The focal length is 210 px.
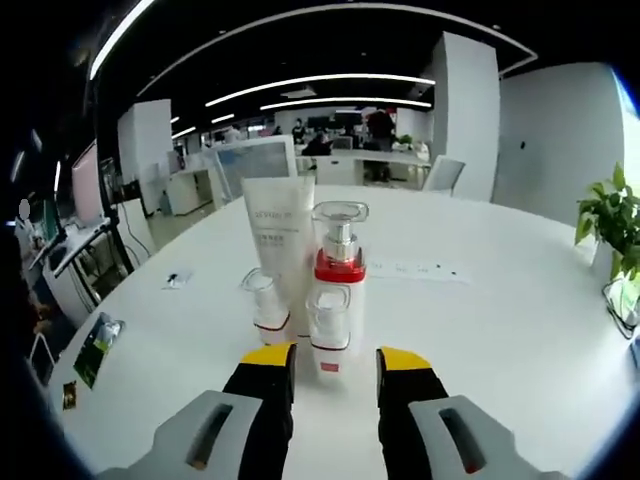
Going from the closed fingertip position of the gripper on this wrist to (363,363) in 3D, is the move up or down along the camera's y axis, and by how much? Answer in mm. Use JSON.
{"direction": "down", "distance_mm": 68}

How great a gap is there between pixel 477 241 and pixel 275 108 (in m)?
5.705

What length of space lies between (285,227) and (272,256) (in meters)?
0.027

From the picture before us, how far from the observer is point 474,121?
169.8 centimetres

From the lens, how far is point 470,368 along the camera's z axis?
0.182 m

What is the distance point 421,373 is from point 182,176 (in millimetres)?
3780

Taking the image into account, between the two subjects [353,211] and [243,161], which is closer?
[353,211]

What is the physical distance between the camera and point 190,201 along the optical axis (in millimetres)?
2914

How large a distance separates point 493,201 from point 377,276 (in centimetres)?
304.7

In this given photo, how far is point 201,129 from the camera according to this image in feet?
13.371

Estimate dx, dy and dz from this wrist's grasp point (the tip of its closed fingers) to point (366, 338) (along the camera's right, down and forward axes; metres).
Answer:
(0.029, 0.050, 0.111)

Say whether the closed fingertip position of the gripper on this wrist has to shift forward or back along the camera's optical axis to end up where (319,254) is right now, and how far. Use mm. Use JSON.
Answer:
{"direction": "forward", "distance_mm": 30}

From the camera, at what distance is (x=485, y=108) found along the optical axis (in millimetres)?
1562

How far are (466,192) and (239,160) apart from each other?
2.461 meters

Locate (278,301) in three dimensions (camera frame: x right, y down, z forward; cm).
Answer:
(-4.3, 3.9, 15.9)

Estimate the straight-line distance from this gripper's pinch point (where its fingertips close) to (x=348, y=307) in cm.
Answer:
2.8

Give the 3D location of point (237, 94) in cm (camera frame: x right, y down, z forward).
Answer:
(-233.8, -382.6, 369.8)

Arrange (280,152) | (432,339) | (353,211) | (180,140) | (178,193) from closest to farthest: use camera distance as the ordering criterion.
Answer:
(353,211), (432,339), (280,152), (178,193), (180,140)

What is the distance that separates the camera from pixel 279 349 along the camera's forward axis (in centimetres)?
9.1

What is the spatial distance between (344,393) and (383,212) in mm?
510

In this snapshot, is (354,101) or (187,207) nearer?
(187,207)

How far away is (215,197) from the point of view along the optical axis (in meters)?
2.572

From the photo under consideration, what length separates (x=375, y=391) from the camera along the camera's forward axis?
178mm

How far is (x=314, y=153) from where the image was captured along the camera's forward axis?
2.122 m

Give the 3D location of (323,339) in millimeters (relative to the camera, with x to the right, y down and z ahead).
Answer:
(-7, 63, 143)

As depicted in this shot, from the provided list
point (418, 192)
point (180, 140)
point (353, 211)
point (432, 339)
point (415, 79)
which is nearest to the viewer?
point (353, 211)

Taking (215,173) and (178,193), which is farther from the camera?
(178,193)
